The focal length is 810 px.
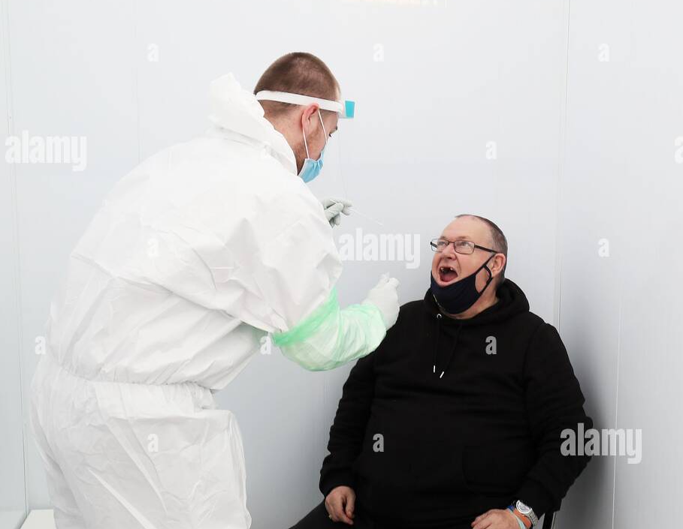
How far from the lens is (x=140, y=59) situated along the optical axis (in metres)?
2.61

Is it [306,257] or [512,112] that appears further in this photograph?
[512,112]

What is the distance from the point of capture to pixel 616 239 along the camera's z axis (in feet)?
7.15

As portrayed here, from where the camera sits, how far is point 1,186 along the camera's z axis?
8.43 ft

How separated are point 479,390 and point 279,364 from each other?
0.74 m

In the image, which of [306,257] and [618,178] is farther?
[618,178]

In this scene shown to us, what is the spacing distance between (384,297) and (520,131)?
793mm

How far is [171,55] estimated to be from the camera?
261 cm

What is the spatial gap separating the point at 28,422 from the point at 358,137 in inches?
56.3

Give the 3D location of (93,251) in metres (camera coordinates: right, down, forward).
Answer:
(-0.53, -0.03, 1.78)

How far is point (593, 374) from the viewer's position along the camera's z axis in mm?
2386

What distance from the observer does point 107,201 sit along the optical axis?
1888mm

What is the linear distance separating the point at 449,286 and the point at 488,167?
52 cm

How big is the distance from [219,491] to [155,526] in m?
0.15

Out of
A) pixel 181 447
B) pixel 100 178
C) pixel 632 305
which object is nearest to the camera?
pixel 181 447

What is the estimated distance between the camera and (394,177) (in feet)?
8.75

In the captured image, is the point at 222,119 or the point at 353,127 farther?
the point at 353,127

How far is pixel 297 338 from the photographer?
182 cm

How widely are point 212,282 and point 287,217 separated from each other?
0.21 meters

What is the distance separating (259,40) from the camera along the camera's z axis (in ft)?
8.56

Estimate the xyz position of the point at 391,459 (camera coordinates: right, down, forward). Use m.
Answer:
(0.14, 0.55, 2.28)

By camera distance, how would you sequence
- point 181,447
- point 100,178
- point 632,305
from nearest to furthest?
1. point 181,447
2. point 632,305
3. point 100,178

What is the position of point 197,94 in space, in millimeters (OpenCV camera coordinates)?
(-456, -541, 2620)
